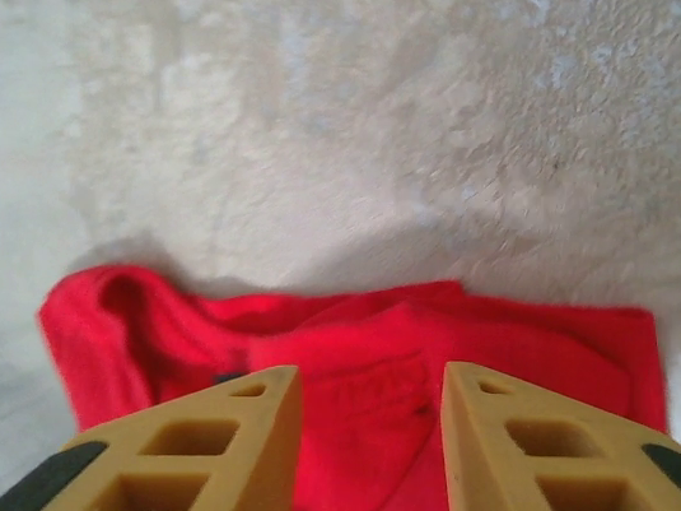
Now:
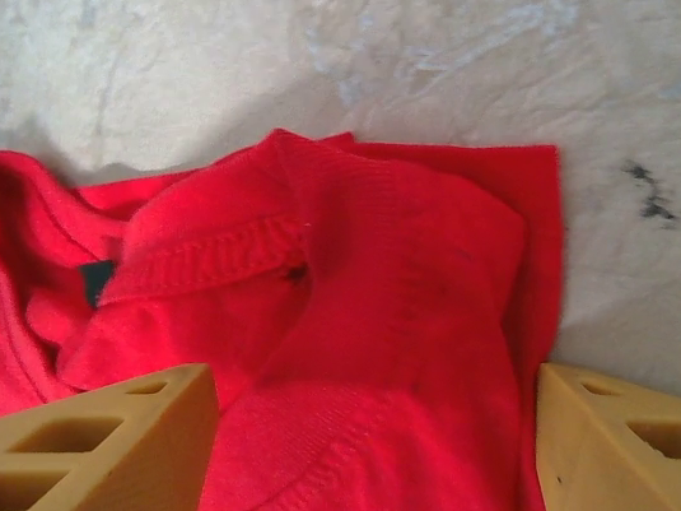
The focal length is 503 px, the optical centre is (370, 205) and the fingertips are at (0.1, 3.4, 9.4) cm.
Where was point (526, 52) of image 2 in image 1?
[621, 234]
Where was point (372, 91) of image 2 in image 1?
[475, 248]
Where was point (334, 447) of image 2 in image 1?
out of view
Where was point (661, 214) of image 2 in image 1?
out of view
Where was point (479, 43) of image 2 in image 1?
[575, 221]
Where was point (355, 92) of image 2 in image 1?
[460, 247]
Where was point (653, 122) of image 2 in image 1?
out of view
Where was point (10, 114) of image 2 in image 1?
[127, 224]
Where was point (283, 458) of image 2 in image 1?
out of view
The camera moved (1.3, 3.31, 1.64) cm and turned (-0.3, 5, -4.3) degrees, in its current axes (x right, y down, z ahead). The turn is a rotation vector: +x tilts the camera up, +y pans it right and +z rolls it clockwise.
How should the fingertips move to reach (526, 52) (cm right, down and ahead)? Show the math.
Same point in image 1: (621, 234)
Lens distortion: small
With the camera's turn undone = (621, 234) rotated by (0.3, -5, 4.3) degrees = (566, 247)
Parallax in y = 247 − 52 = 195 px
Pixels from centre = 247 − 205 = 42 px
Depth = (focal length × move down − pixels from centre × move ahead) ÷ parallax = (503 × 3.31 − 42 × 1.64) ÷ 195 = (1664.93 − 68.88) ÷ 195 = 1596.05 ÷ 195 = 8.2 cm
Right of the camera = (x − centre x) × depth ÷ focal length = (526 − 370) × 8.2 ÷ 503 = 2.5 cm
Down from the camera = (y − centre y) × depth ÷ focal length = (52 − 205) × 8.2 ÷ 503 = -2.5 cm
From the fingertips = (right, down, depth) − fingertips = (2.5, -2.5, 8.2) − (0.1, 3.4, 9.4) = (2.4, -5.9, -1.2) cm
Would the fingertips close on that exact spot? no
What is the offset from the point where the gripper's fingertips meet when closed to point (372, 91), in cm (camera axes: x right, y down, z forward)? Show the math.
Same point in image 1: (475, 248)
Lens distortion: small
With the camera's turn undone = (475, 248) rotated by (0.3, -5, 4.3) degrees = (427, 251)
Parallax in y = 251 − 91 = 160 px
Pixels from centre = 251 − 205 = 46 px
Depth = (focal length × move down − pixels from centre × move ahead) ÷ parallax = (503 × 3.31 − 46 × 1.64) ÷ 160 = (1664.93 − 75.44) ÷ 160 = 1589.49 ÷ 160 = 9.9 cm
Right of the camera = (x − centre x) × depth ÷ focal length = (372 − 370) × 9.9 ÷ 503 = 0.0 cm
Down from the camera = (y − centre y) × depth ÷ focal length = (91 − 205) × 9.9 ÷ 503 = -2.2 cm
From the fingertips = (right, down, depth) − fingertips = (0.0, -2.2, 9.9) − (0.1, 3.4, 9.4) = (-0.1, -5.6, 0.5) cm
Would the fingertips close on that exact spot? no
